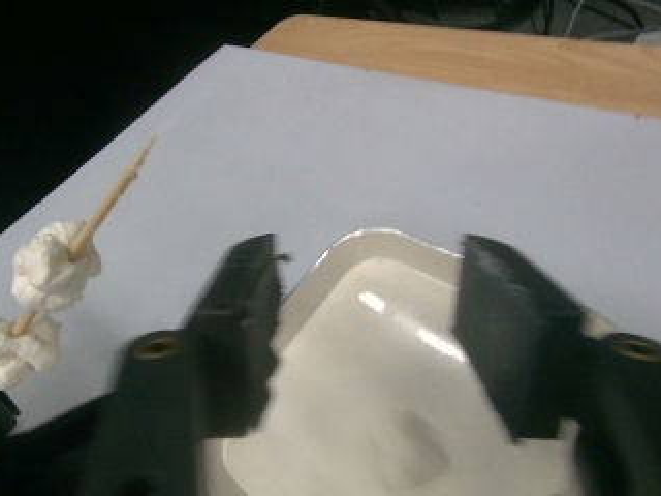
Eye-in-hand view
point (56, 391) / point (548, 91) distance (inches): 15
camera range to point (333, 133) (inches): 13
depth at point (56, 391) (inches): 11
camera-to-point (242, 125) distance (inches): 15
